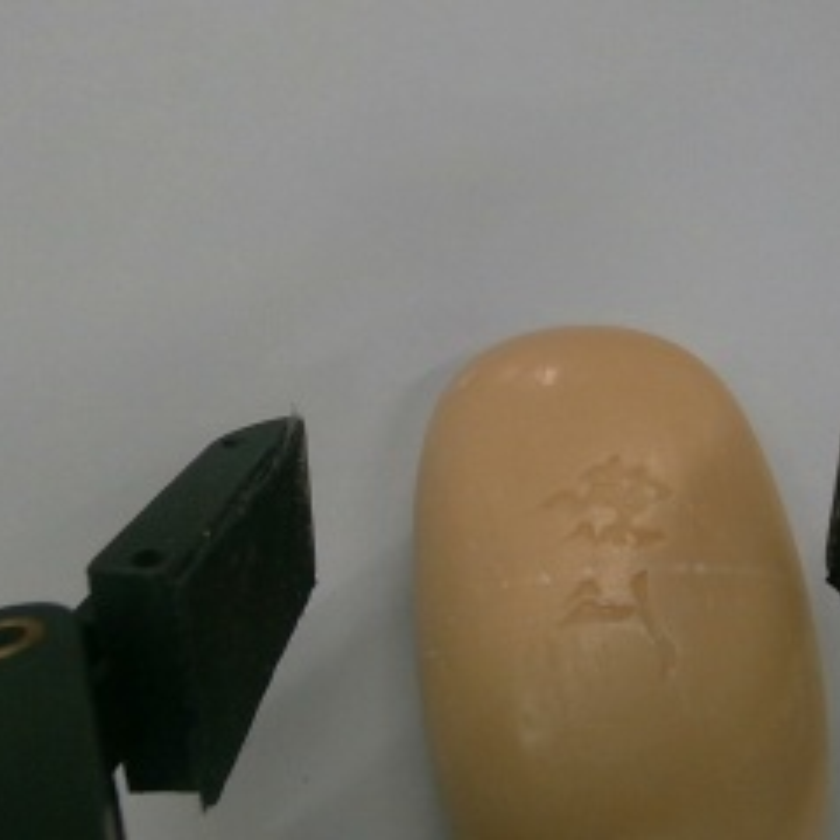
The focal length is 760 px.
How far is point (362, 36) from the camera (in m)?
0.20
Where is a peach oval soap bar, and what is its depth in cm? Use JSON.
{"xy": [624, 684], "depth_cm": 9.8}
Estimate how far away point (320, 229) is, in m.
0.17
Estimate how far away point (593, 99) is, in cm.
18.4
